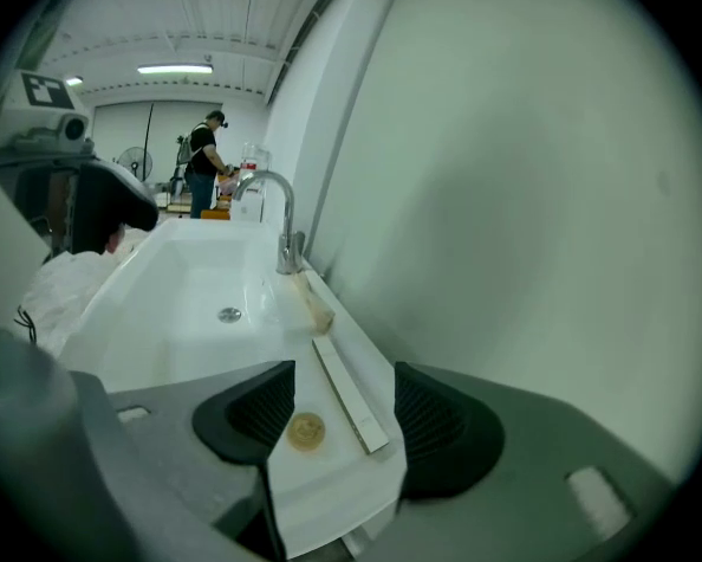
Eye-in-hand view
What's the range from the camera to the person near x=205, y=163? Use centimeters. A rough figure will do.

153 centimeters.

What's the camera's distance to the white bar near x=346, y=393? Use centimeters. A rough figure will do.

24 centimeters.

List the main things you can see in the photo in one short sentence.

I can see a white sink with a curved metal faucet, a pale bar, a small round tan object, a person, a fan, ceiling lights and black gripper fingers.

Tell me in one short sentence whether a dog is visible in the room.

No, there is no dog in view.

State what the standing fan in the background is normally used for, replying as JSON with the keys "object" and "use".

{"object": "fan", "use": "moving air to cool a room"}

